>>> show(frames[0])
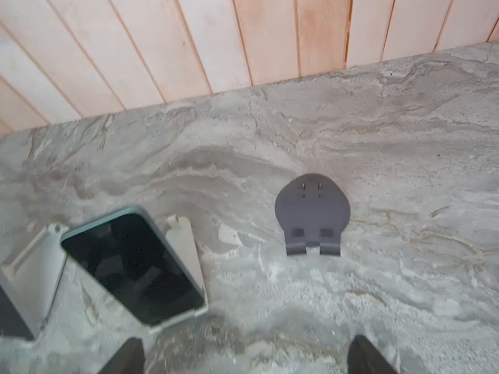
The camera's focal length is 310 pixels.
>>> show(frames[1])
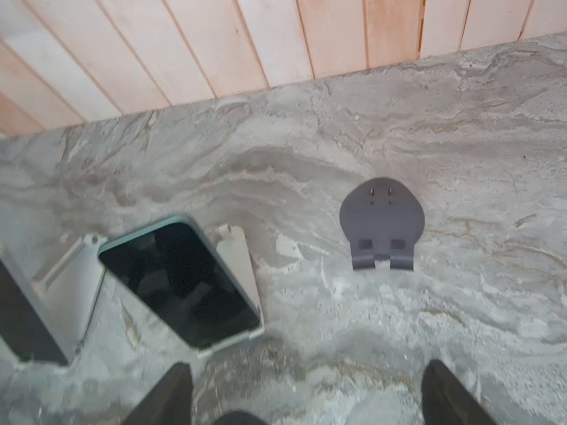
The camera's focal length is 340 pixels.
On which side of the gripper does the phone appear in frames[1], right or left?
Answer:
left
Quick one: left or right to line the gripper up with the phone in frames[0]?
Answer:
left
